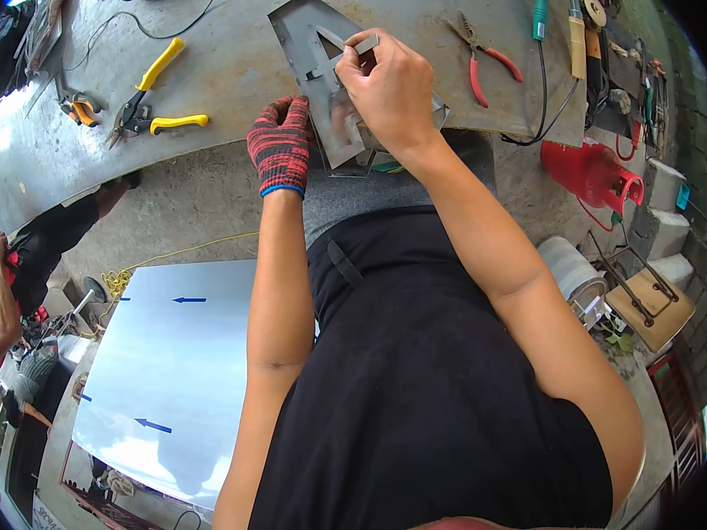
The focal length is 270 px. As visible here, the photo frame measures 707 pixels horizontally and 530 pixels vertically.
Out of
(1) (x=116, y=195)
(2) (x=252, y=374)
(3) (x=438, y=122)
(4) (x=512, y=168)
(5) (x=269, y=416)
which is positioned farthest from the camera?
(4) (x=512, y=168)

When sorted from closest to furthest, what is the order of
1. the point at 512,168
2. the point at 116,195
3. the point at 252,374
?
the point at 252,374, the point at 116,195, the point at 512,168

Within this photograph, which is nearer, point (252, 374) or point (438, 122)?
point (252, 374)

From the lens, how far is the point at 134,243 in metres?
1.28

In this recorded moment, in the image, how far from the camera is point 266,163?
0.29 m

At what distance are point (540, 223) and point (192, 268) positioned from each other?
2025mm

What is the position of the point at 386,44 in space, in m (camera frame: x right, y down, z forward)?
(0.033, -0.193, 0.179)

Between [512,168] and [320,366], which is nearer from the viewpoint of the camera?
[320,366]

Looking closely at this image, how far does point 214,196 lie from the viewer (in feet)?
3.83

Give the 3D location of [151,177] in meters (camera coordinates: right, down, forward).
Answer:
(-1.052, -0.459, 1.076)

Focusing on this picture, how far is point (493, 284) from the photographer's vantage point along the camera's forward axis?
305 mm

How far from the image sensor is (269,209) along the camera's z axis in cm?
29.9

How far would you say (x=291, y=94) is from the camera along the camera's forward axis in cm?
32.1

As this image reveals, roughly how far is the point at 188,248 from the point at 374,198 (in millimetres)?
1296

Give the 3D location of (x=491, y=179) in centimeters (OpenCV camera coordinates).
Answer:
(28.5, -17.4, 48.5)

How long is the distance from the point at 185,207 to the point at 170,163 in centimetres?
24.9

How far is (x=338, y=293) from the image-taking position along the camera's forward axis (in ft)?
1.45

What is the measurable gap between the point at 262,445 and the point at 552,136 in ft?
2.03

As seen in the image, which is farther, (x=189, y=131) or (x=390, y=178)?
(x=390, y=178)

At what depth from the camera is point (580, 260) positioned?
1225mm

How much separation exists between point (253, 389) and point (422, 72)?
0.38 metres

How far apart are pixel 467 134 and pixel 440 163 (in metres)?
0.32

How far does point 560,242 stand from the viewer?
1376mm
